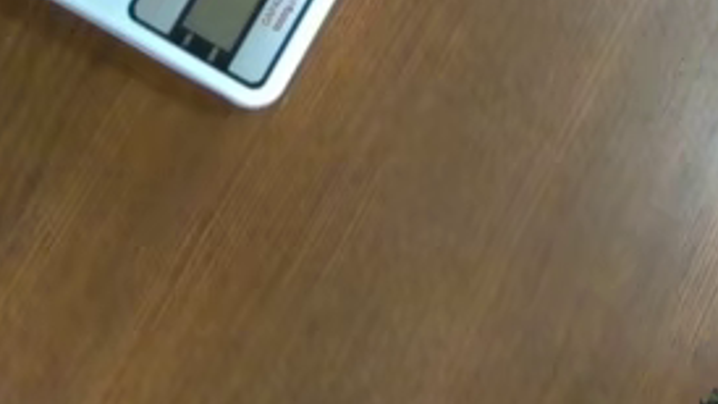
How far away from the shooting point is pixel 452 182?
0.325 m

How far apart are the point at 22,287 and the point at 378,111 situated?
14.6 cm

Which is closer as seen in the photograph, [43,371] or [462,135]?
[43,371]

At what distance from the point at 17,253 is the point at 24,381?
0.045 meters

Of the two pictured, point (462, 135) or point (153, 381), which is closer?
point (153, 381)

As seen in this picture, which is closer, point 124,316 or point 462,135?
point 124,316

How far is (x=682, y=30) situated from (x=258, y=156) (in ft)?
0.576

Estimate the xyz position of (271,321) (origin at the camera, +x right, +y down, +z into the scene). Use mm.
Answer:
(-32, 43, 312)

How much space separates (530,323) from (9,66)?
0.217 m

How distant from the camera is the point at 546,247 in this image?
32.7cm

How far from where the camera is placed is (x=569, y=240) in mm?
328

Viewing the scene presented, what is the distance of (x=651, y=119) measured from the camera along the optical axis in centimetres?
33.6

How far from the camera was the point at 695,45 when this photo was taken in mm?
341

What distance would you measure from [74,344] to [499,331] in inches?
6.06

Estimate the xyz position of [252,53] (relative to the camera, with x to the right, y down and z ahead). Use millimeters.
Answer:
(-39, -54, 304)

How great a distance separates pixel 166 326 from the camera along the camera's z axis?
12.11 inches

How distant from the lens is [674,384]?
328mm

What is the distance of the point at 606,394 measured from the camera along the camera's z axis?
32.4 centimetres

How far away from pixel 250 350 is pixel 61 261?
7.6 centimetres

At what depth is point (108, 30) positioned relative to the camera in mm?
296

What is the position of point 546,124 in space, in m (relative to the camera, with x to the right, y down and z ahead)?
(0.071, -0.030, 0.331)
